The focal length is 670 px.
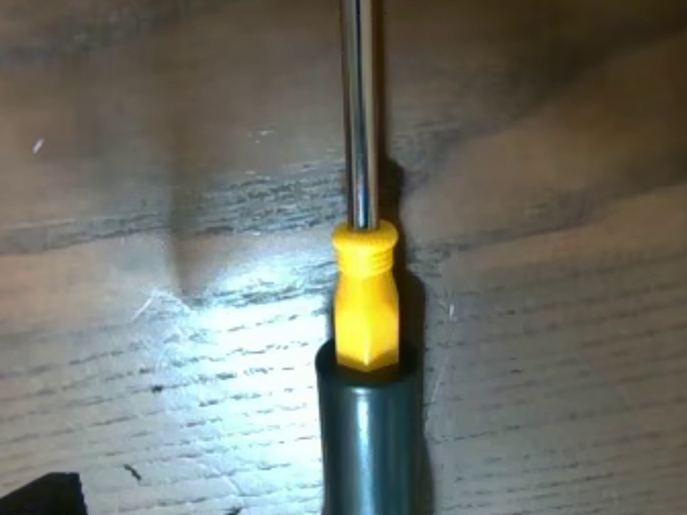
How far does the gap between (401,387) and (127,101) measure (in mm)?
65

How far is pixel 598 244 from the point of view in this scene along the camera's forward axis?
0.11 metres

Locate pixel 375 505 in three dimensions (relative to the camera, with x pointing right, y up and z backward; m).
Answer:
(0.006, -0.047, -0.122)

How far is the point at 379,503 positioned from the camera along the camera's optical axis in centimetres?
12.2

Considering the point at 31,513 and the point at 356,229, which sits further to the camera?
the point at 356,229

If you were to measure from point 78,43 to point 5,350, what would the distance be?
0.06 meters

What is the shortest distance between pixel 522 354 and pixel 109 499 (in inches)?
3.73

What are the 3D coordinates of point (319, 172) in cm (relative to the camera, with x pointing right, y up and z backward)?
(-0.4, 1.4, -11.1)

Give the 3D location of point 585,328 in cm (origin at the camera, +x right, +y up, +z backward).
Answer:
(4.5, -1.3, -12.1)

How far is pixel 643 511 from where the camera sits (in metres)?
0.14

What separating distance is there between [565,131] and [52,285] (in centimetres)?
9.4

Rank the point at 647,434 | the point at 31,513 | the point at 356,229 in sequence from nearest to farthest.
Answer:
the point at 31,513 → the point at 356,229 → the point at 647,434

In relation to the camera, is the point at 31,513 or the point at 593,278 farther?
the point at 593,278

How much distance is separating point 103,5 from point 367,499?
9.4 centimetres

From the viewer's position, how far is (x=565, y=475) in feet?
0.45

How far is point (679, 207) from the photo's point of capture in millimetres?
110

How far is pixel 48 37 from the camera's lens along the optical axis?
10.5cm

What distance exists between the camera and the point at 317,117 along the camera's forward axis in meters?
0.11

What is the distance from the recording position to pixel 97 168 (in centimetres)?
11.3

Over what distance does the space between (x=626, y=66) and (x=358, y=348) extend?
62mm

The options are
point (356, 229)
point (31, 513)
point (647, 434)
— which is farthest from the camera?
point (647, 434)

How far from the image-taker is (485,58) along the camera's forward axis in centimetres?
10.2

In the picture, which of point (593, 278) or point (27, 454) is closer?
point (593, 278)
